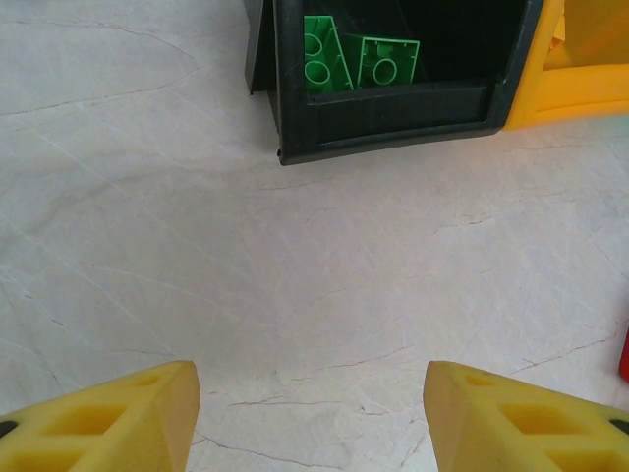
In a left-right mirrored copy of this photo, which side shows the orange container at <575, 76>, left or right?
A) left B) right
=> A
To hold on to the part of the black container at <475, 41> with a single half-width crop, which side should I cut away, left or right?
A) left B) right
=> A
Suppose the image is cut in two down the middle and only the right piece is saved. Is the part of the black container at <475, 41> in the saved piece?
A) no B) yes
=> B
